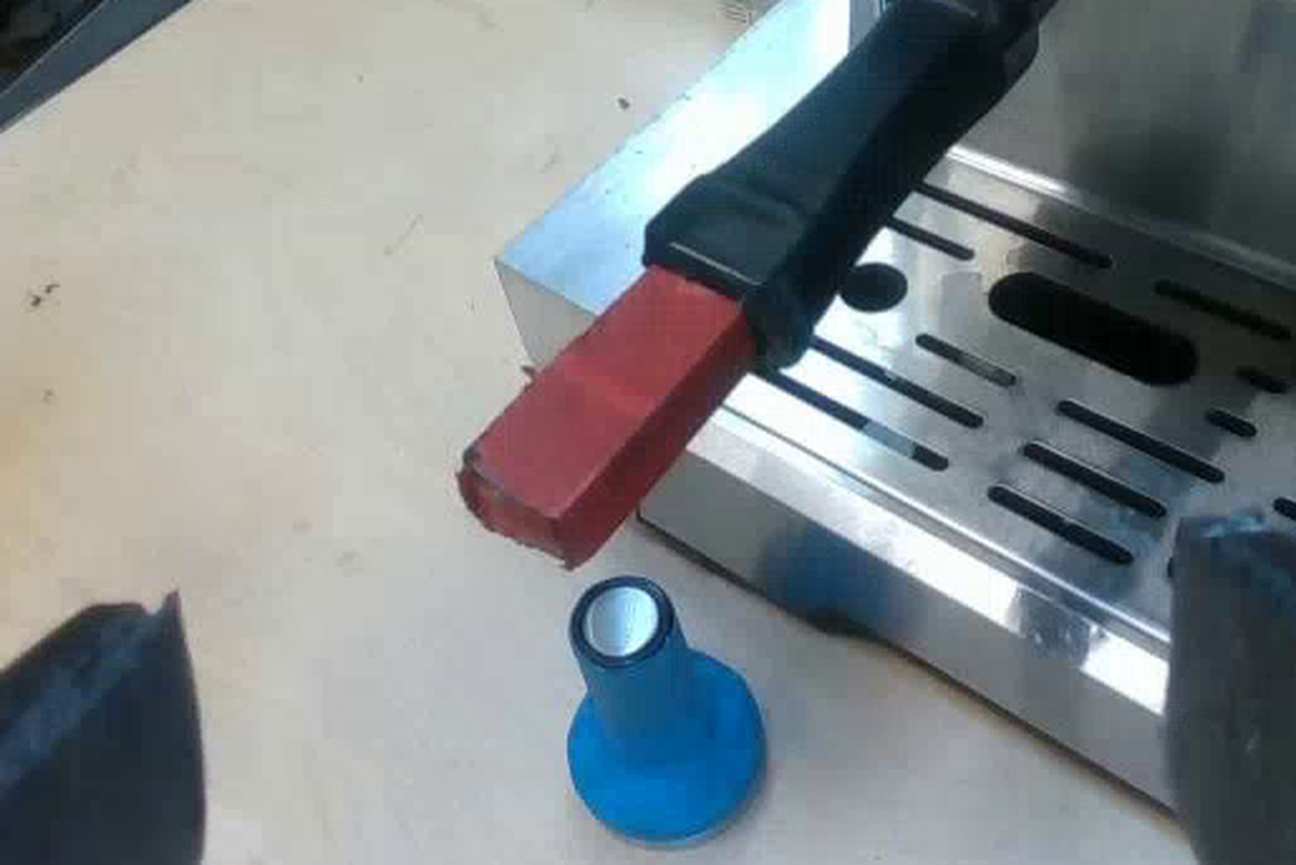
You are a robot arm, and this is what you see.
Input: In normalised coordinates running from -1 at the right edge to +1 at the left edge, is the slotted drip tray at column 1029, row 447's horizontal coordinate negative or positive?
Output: negative
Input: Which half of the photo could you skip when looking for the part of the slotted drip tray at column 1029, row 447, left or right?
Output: left
